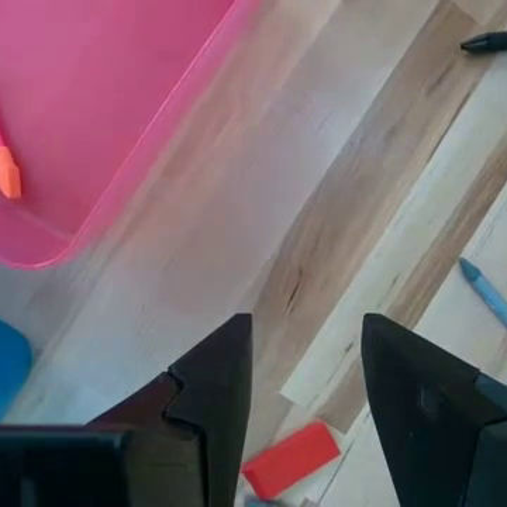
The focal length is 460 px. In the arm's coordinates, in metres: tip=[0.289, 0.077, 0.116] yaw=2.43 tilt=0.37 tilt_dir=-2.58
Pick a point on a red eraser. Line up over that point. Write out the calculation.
Red eraser: at (292, 461)
Where the gripper would land: (265, 295)
Offset right in the picture ~ 0.014 m
Offset up in the picture ~ -0.088 m
Picture right, in the arm's axes = (cos(yaw), sin(yaw)) = (cos(2.43), sin(2.43)) = (-0.757, 0.653)
Picture up, in the arm's axes = (-sin(yaw), cos(yaw)) = (-0.653, -0.757)
Move = offset right * picture right + offset up * picture up = 0.014 * (-0.757, 0.653) + (-0.088) * (-0.653, -0.757) = (0.047, 0.076) m
New position = tip + move = (0.289, 0.077) + (0.047, 0.076) = (0.336, 0.153) m
Distance to move = sqrt(0.047**2 + 0.076**2) = 0.089 m
Lined up to begin with (within 0.02 m)? 0.089 >= 0.02, so no
